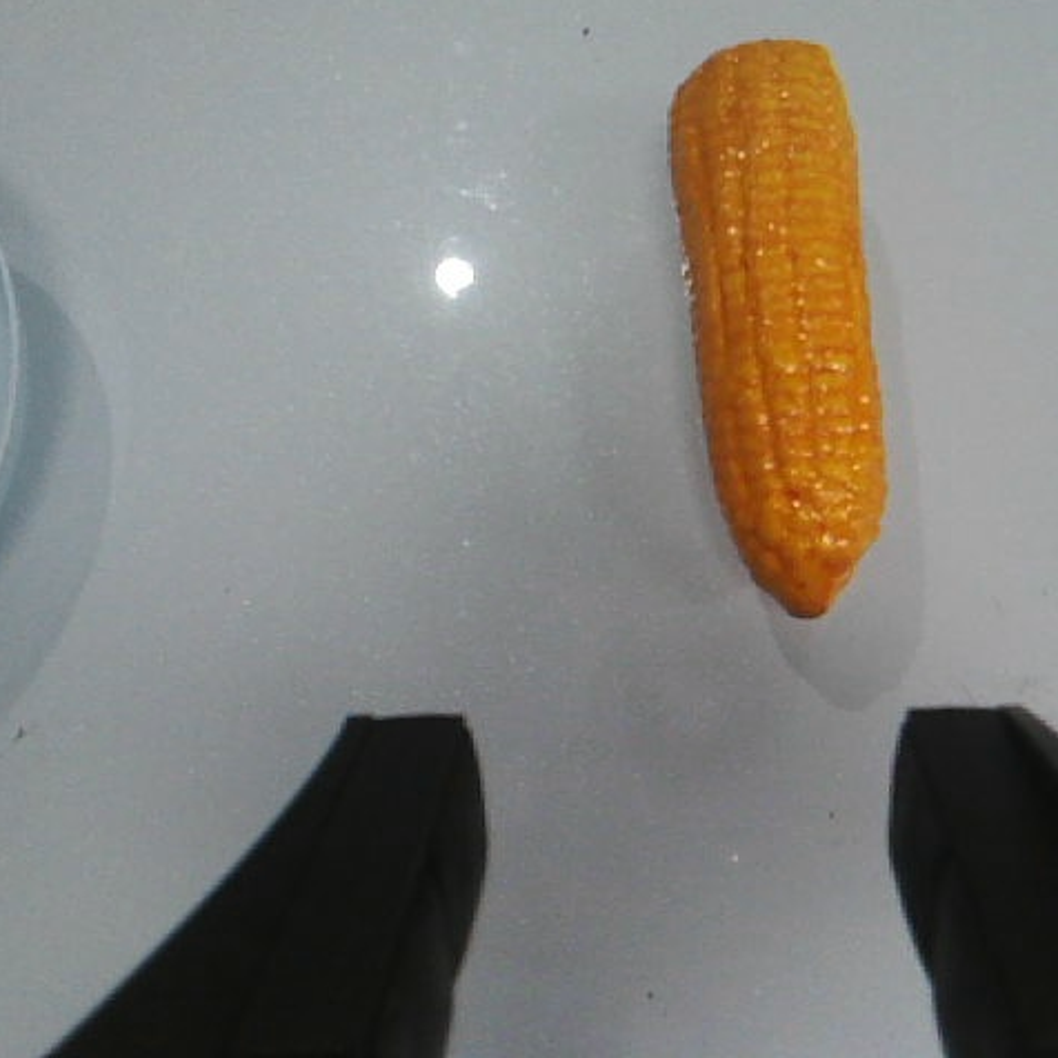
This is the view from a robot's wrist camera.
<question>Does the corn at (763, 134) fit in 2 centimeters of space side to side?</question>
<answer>no</answer>
